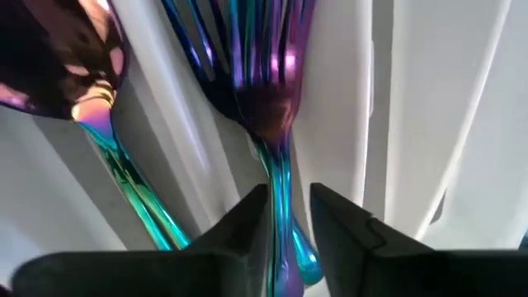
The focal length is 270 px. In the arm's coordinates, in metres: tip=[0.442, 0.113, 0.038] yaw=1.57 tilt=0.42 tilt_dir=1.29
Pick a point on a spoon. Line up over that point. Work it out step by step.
Spoon: at (64, 58)
Spot straight below the gripper: (272, 176)
Offset right in the picture ≈ -0.066 m
Offset up in the picture ≈ 0.056 m
Picture right, in the arm's axes = (cos(yaw), sin(yaw)) = (cos(1.57), sin(1.57)) = (0.001, 1.000)
Picture up, in the arm's axes = (-sin(yaw), cos(yaw)) = (-1.000, 0.001)
Move = offset right × picture right + offset up × picture up = -0.066 × (0.001, 1.000) + 0.056 × (-1.000, 0.001) = (-0.056, -0.066) m
Target = tip + move = (0.442, 0.113) + (-0.056, -0.066) = (0.386, 0.047) m
Distance to move = √((-0.056)² + (-0.066)²) = 0.087 m
Lined up to begin with (within 0.02 m)? 0.087 ≥ 0.02, so no
